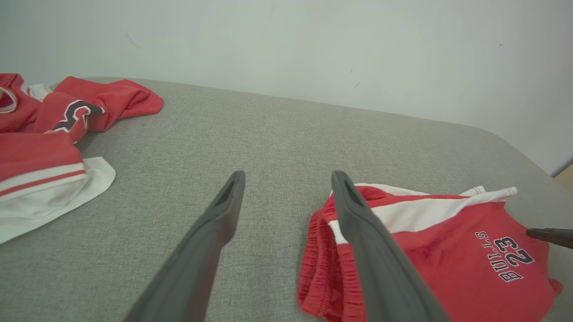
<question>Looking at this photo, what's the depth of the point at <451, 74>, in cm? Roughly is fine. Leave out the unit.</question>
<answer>63</answer>
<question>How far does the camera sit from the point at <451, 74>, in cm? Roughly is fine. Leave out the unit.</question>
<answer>63</answer>
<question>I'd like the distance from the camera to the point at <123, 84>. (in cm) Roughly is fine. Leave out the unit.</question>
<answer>33</answer>
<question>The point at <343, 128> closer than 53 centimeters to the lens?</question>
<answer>Yes</answer>
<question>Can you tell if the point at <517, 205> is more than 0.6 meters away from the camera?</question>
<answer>No</answer>
